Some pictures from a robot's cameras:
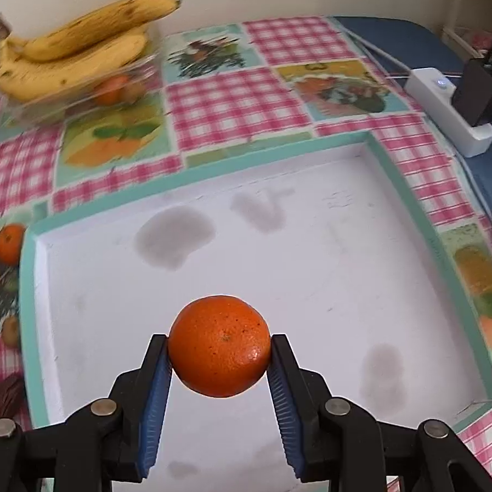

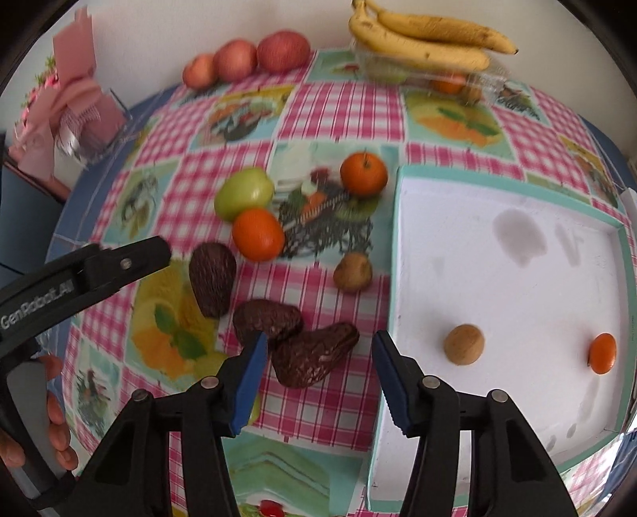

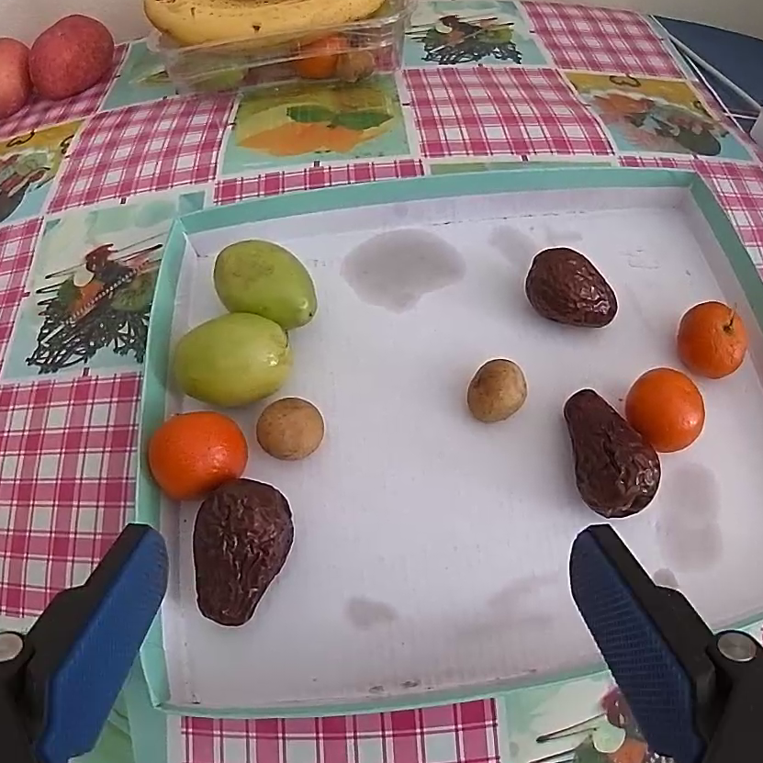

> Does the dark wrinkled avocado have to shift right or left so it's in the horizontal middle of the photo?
right
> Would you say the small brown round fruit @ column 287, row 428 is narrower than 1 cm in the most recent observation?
No.
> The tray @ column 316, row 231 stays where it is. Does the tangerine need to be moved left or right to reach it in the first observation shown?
right
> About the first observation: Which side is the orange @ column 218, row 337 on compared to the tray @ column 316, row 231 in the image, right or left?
left
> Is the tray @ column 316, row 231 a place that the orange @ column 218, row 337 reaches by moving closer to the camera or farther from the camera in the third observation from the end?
farther
